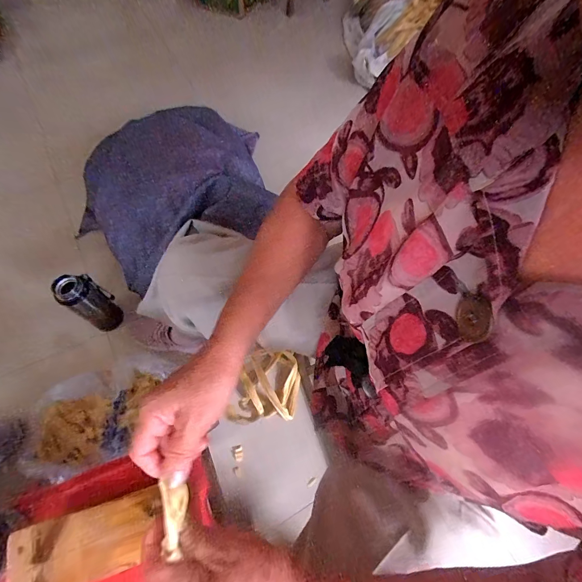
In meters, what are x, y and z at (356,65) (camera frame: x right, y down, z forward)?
(0.251, -0.865, 1.209)

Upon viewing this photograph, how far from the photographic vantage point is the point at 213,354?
0.280m

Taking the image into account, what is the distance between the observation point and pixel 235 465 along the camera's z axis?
71.8 cm

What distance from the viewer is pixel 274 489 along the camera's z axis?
2.342 ft

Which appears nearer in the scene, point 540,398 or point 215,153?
point 540,398

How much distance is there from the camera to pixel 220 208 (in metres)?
0.805

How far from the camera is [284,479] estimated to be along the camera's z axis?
727 millimetres

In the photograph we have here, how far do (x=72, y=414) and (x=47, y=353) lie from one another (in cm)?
22.5

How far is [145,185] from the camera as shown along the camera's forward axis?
0.791 m

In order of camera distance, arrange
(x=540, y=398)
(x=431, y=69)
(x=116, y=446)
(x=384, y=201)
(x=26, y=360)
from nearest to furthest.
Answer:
1. (x=540, y=398)
2. (x=431, y=69)
3. (x=384, y=201)
4. (x=116, y=446)
5. (x=26, y=360)

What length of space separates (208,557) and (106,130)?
2.502m

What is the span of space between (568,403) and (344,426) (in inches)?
11.16

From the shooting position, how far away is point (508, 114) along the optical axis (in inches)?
6.06

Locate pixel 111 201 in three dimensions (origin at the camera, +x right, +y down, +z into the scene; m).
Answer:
(-0.450, -0.223, 0.789)

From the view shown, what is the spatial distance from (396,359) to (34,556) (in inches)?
12.64

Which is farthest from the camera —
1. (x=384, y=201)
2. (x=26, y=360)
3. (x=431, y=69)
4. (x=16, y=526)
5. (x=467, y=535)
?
(x=26, y=360)

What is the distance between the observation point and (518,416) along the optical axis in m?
0.187

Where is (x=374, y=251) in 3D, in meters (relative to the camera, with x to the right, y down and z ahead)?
(0.072, -0.034, 0.270)

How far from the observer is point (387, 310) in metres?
0.253

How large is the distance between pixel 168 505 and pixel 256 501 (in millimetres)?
526

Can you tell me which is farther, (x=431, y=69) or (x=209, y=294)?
(x=209, y=294)

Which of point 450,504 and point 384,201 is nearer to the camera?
point 384,201

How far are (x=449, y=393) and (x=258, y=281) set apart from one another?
0.194 meters
